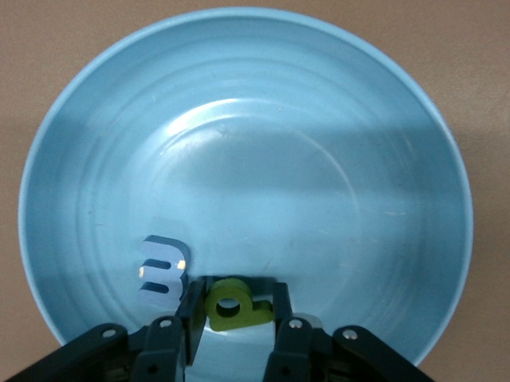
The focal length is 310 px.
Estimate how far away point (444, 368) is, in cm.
17.7
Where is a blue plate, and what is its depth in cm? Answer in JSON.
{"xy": [252, 135], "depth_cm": 14.7}
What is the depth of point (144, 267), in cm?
15.6
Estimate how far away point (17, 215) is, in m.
0.164
